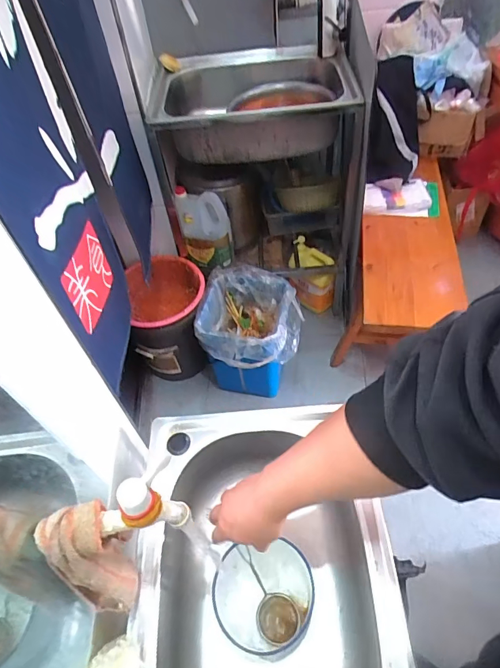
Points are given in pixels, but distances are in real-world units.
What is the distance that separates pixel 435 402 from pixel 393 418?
0.136 ft

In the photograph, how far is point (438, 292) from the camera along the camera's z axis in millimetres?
1296

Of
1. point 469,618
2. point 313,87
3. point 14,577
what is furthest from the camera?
point 313,87

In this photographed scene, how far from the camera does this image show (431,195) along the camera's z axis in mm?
1464

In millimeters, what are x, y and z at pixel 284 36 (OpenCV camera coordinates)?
(128, -1087, 1534)

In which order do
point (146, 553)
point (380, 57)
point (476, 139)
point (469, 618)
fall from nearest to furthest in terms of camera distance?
point (146, 553), point (469, 618), point (380, 57), point (476, 139)

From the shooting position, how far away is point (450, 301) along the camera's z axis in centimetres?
129.8

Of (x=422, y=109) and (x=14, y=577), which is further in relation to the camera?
(x=422, y=109)

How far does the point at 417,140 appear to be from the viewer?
1502mm

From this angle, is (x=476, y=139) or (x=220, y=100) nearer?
(x=220, y=100)

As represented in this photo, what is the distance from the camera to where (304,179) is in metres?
1.596

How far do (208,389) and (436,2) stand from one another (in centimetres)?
153.1

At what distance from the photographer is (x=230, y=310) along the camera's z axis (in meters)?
1.413

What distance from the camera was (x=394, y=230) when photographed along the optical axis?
1.456 m

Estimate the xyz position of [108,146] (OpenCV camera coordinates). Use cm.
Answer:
(-31.6, -41.7, 93.6)

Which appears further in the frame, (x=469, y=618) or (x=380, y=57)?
(x=380, y=57)

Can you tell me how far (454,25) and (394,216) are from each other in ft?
2.253

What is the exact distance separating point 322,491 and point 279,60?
132.1 centimetres

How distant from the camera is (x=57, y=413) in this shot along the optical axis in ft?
2.636

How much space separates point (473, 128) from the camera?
155.4cm

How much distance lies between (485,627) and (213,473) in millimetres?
865

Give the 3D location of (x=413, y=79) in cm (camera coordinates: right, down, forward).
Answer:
(56.2, -87.5, 144.1)

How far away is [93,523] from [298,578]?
0.385m
